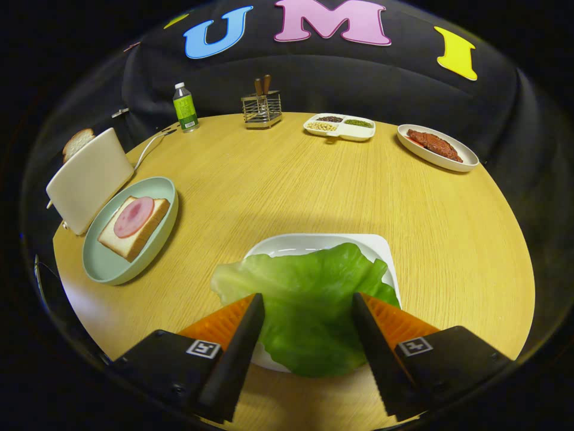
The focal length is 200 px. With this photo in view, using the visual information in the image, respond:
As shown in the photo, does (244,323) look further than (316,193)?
No

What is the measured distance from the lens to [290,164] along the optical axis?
1.048 feet

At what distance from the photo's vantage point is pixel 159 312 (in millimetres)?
152

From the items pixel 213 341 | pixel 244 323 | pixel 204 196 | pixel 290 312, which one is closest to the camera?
pixel 213 341

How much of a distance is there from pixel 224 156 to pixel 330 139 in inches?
8.89

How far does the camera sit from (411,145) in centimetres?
30.5

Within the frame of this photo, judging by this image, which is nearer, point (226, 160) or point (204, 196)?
point (204, 196)

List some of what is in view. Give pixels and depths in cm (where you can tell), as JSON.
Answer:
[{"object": "pale green round plate", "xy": [101, 269]}, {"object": "white square tray", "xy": [305, 242], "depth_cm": 18.7}, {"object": "cream toaster", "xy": [88, 178]}, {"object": "round pale wooden table", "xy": [293, 179], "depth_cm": 28.5}]

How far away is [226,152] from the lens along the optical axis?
0.384m

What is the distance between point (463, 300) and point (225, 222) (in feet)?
0.977

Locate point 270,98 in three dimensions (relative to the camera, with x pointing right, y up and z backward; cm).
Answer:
(-5.4, 34.7, -42.3)

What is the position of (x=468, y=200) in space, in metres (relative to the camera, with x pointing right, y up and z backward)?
(0.296, 0.033, -0.219)

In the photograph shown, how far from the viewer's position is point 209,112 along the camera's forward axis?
0.672 m

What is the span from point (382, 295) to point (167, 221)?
0.250m

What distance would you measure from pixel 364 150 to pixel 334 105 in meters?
0.318

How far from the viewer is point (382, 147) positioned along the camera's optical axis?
1.147ft

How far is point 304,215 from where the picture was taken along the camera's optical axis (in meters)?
0.230

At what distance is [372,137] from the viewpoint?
1.274ft
